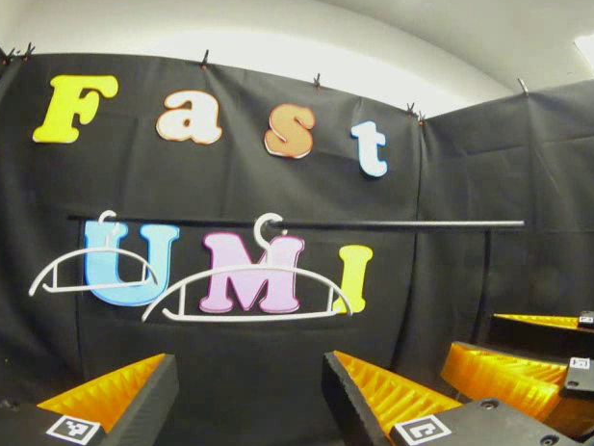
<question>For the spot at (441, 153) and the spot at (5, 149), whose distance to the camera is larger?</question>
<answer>spot at (441, 153)</answer>
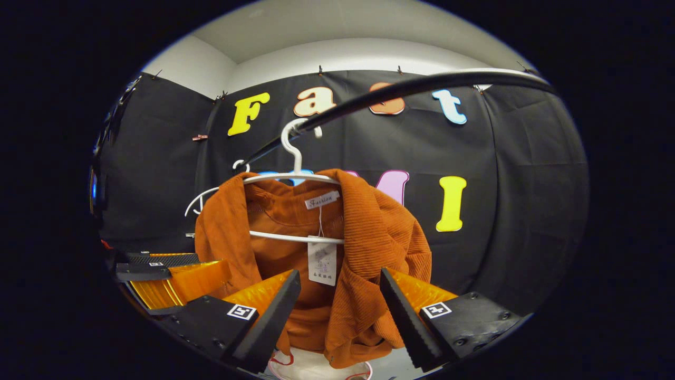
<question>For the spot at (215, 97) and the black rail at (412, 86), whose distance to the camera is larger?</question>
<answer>spot at (215, 97)</answer>
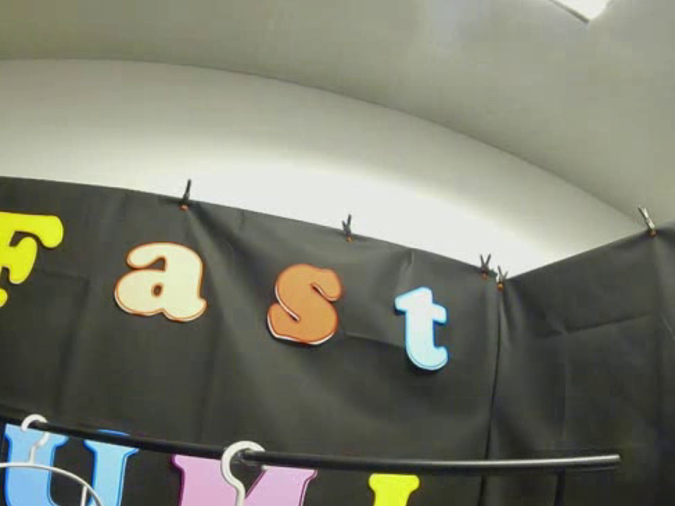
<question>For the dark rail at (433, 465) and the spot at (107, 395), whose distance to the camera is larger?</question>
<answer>spot at (107, 395)</answer>
